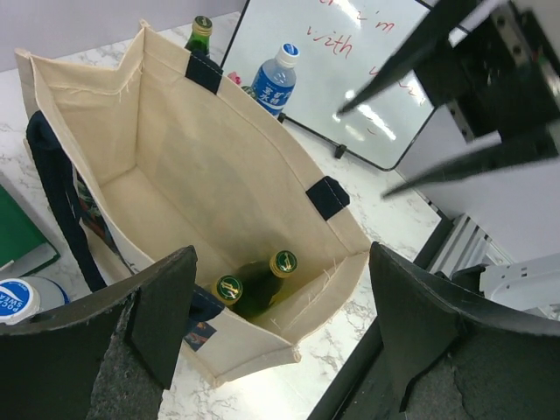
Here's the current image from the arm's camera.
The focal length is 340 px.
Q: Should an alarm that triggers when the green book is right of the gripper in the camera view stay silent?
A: yes
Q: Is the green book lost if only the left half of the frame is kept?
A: no
